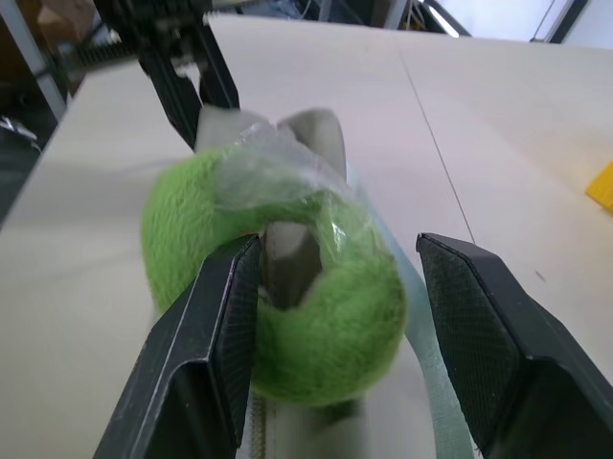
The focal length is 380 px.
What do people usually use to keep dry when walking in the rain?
An umbrella
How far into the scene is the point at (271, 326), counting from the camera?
Around 9 cm.
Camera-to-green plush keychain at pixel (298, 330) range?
Around 9 cm.
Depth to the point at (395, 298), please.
Around 9 cm.
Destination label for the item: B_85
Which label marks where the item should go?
B_85
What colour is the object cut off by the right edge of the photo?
It is yellow.
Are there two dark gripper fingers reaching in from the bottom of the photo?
Yes, two dark gripper fingers reach in from the bottom.
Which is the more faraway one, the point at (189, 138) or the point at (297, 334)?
The point at (189, 138).
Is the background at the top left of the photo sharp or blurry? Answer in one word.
Blurry
